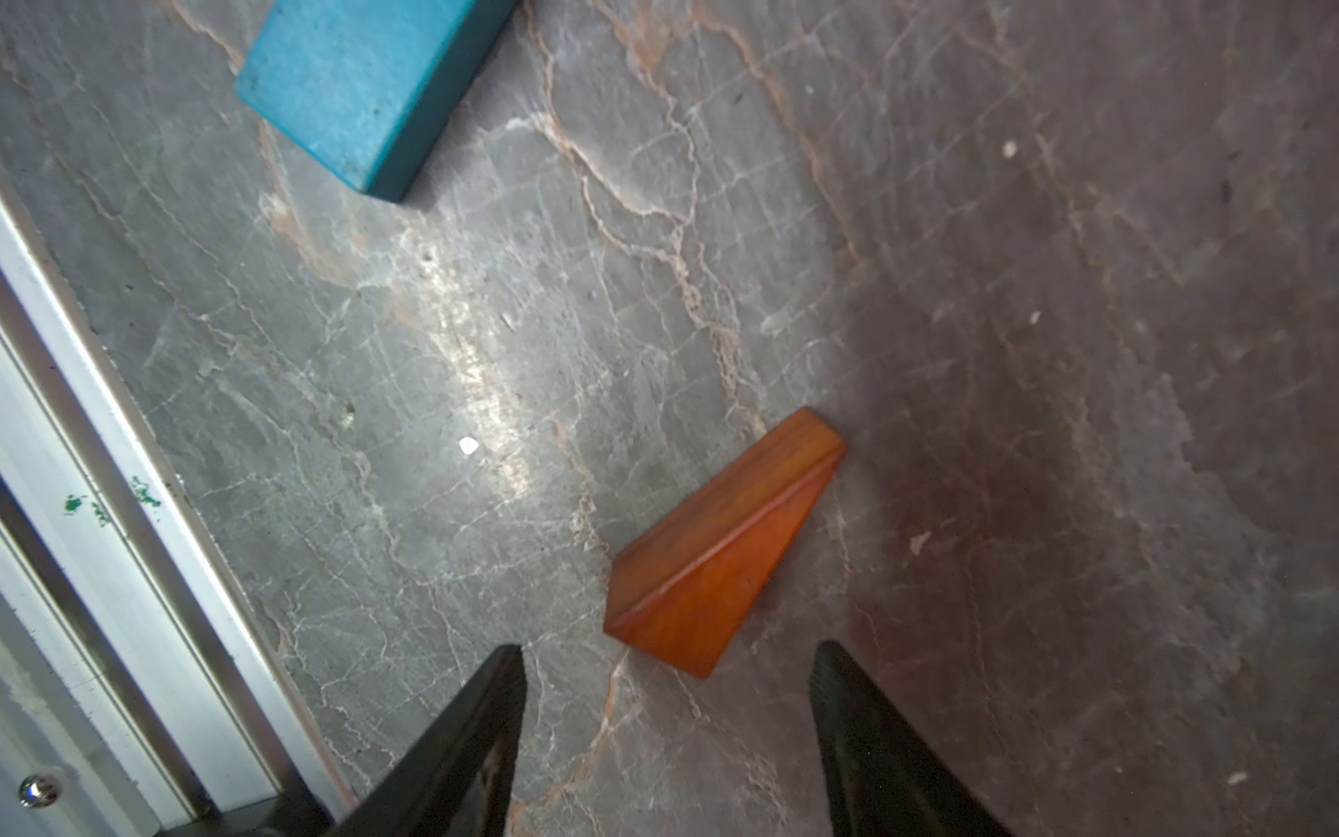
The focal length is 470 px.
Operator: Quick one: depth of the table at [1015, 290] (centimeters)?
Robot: 11.7 centimeters
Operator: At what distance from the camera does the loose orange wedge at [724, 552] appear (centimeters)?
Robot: 9.8 centimeters
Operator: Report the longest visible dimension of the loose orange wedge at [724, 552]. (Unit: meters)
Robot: 0.062 meters
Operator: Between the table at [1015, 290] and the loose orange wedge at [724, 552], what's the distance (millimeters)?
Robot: 95 millimeters
